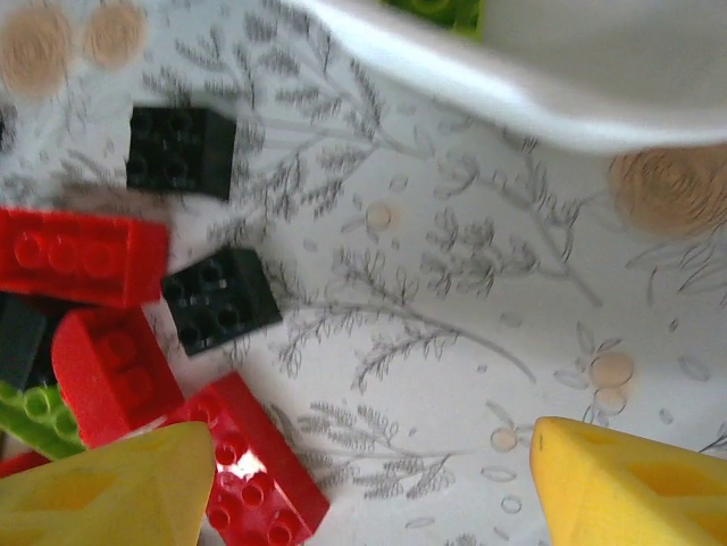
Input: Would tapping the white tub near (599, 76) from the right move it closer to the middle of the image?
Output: Yes
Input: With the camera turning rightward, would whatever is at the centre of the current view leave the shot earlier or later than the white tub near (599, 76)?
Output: Earlier
